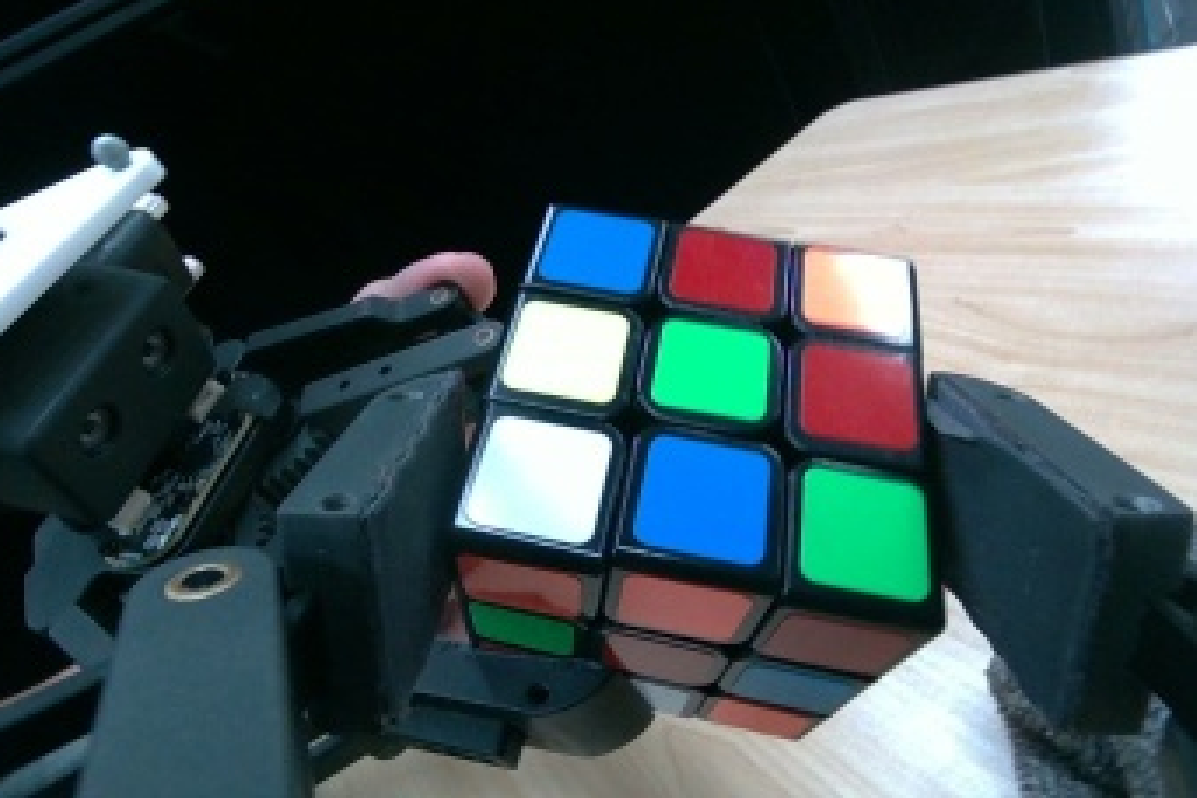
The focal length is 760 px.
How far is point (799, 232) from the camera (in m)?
0.494
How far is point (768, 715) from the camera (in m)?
0.120
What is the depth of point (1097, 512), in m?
0.065
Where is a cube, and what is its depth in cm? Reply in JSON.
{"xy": [705, 414], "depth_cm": 9.1}
